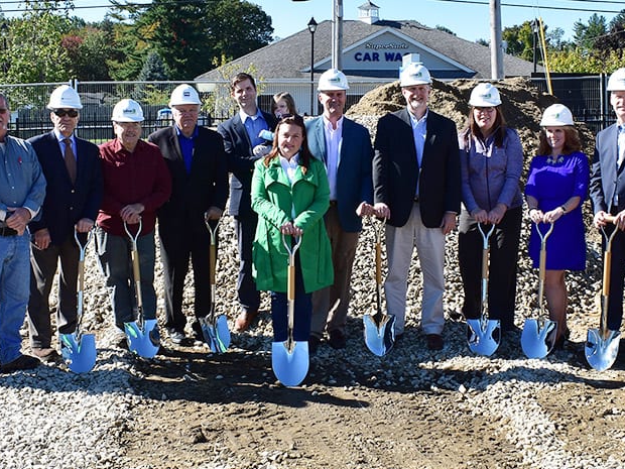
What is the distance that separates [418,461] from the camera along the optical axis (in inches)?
211

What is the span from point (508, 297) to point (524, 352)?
2.01 ft

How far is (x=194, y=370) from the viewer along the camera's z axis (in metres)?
6.95

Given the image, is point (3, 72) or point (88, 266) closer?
point (88, 266)

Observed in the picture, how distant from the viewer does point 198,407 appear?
6159mm

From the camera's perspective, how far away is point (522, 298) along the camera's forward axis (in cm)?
845

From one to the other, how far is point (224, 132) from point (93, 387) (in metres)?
2.34

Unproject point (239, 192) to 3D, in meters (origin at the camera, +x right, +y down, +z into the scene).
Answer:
(-0.60, -0.35, 7.46)

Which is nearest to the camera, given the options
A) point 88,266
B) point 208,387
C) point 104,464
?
point 104,464

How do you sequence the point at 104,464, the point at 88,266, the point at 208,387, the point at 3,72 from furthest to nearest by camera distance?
the point at 3,72, the point at 88,266, the point at 208,387, the point at 104,464

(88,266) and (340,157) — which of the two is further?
(88,266)

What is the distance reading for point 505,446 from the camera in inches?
219

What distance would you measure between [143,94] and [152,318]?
18.4 meters

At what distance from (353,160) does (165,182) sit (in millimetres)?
1466

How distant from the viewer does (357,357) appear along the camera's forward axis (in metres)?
7.23

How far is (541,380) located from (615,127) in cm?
194

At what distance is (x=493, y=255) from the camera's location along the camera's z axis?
23.6ft

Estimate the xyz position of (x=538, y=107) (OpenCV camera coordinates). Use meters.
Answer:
(3.25, -1.82, 12.92)

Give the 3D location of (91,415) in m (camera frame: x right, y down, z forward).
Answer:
(-1.46, 1.19, 5.98)

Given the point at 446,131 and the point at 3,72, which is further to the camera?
the point at 3,72

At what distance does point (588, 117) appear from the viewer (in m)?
18.8

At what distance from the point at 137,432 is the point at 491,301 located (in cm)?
306

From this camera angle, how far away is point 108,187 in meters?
6.96
